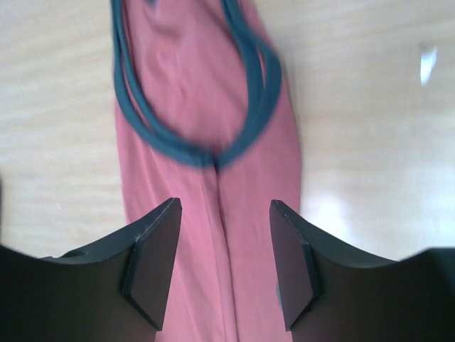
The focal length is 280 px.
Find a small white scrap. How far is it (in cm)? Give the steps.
Pixel: (429, 56)
Edges: (427, 81), (429, 49)
Apparent span = √((429 − 427)² + (81 − 49)²) = 32 px
Real span ≈ 2.3 cm
Distance = focal length × real span ÷ apparent span = 280 × 2.3 ÷ 32 = 20.1 cm
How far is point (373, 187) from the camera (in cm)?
23.5
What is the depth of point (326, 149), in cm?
24.7
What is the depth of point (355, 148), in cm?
23.7
